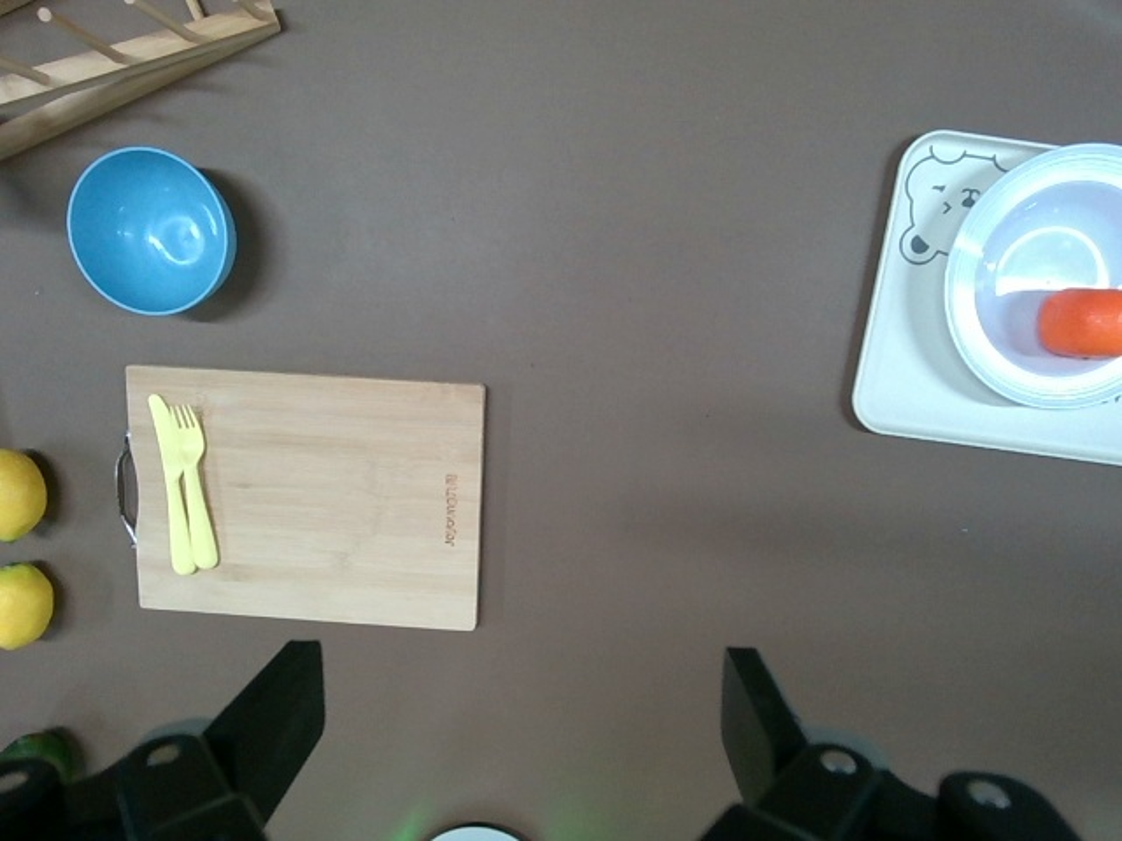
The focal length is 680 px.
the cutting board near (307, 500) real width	32.2 centimeters
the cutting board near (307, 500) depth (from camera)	63.4 centimeters
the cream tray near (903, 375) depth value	61.8 centimeters
